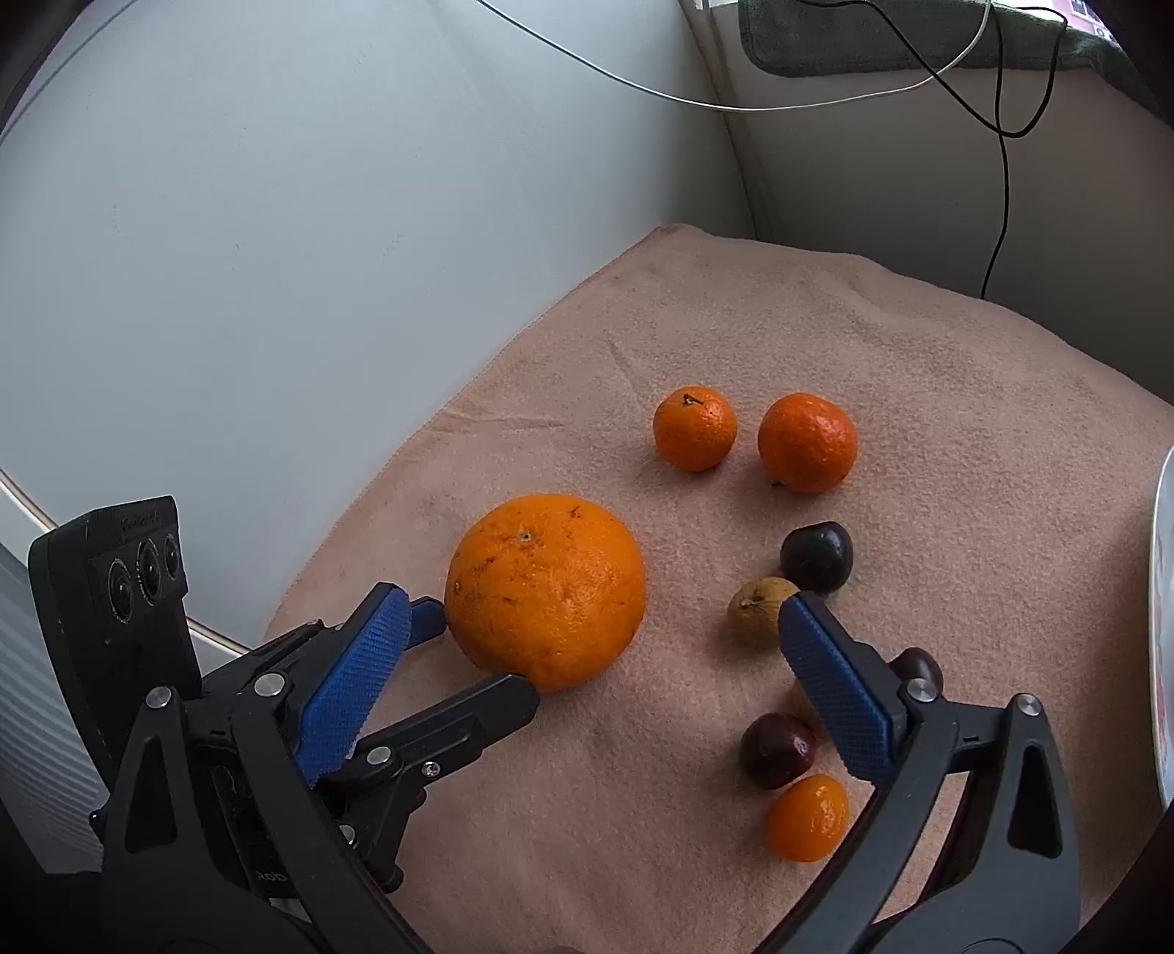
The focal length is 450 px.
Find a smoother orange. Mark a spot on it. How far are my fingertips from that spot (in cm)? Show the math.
Where the fingertips would meet: at (593, 587), depth ≈ 12.9 cm
Smoother orange: at (544, 591), depth ≈ 12.9 cm
Forward = object depth - fingertip depth = 12.9 - 12.9 = 0.0 cm
Right of the fingertips ≈ -1.5 cm
Down from the fingertips ≈ 0.1 cm
Straight-line distance = √(forward² + right² + down²) = √(0.0² + (-1.5)² + 0.1²) = 1.5 cm
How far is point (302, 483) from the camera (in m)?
0.240
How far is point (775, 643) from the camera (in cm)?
13.1
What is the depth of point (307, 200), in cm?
17.4
